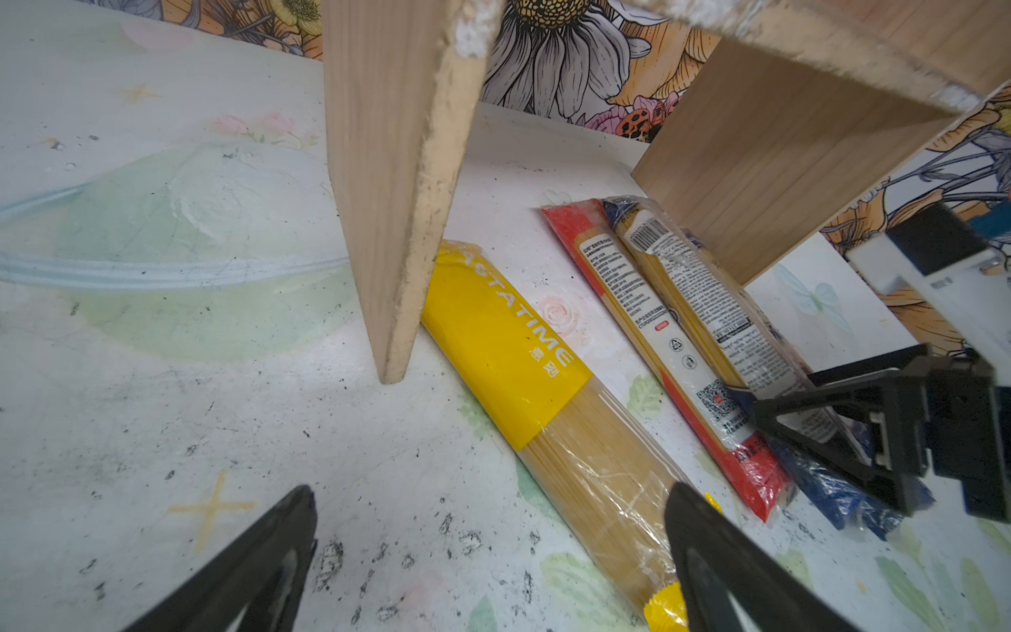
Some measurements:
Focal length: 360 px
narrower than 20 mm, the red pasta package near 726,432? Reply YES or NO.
NO
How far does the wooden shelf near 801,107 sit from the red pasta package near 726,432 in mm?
283
